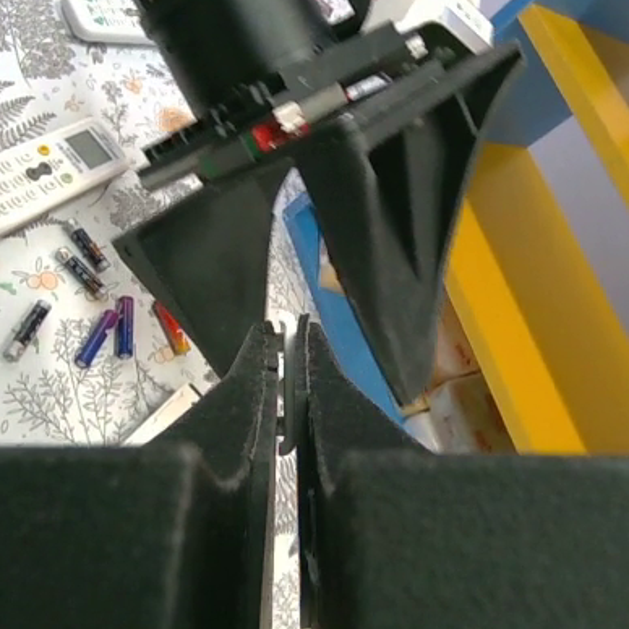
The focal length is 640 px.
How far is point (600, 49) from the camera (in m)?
0.430
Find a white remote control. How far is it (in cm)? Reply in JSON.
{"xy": [0, 192], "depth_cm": 40.6}
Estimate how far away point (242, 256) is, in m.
0.262
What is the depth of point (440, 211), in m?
0.196
